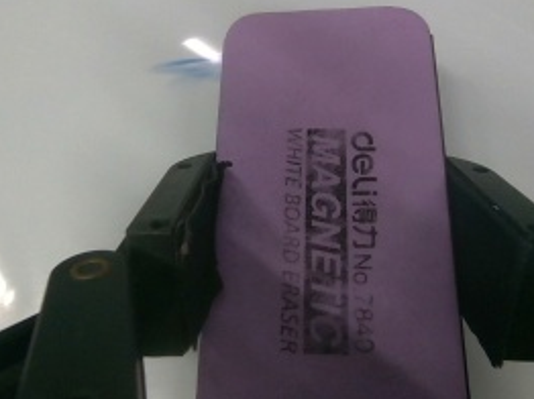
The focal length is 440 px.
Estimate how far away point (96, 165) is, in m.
0.130
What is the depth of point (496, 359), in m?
0.073
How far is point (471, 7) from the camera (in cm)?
14.2
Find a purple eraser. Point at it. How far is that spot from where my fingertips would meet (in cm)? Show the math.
Where the fingertips would meet: pixel (317, 192), depth ≈ 11.2 cm
Purple eraser: pixel (333, 330), depth ≈ 7.7 cm
Ahead = object depth - fingertip depth = 7.7 - 11.2 = -3.5 cm
Right of the fingertips ≈ 0.0 cm
Down from the fingertips ≈ 2.2 cm
Straight-line distance = √(ahead² + right² + down²) = √((-3.5)² + 0.0² + 2.2²) = 4.1 cm
